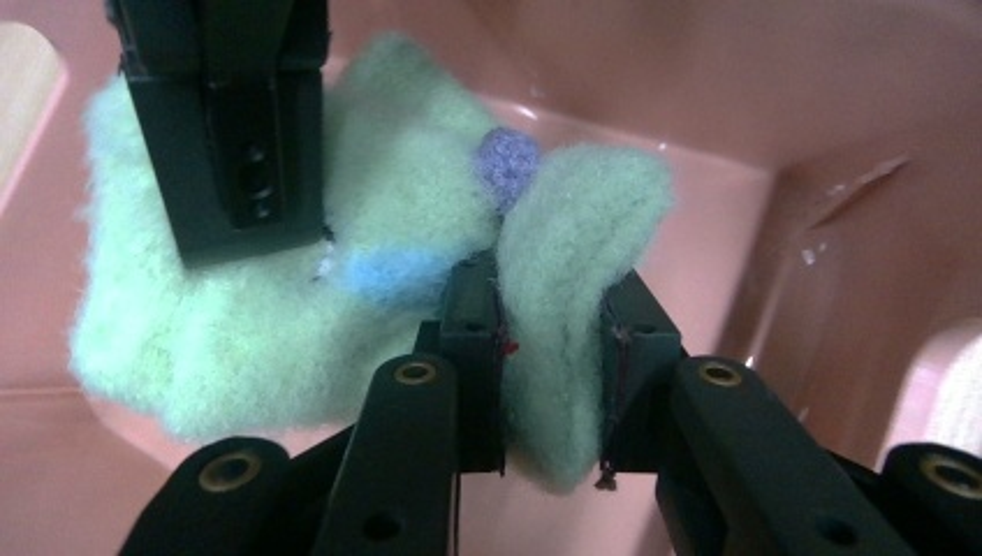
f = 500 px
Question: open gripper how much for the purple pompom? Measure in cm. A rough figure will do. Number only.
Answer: 1

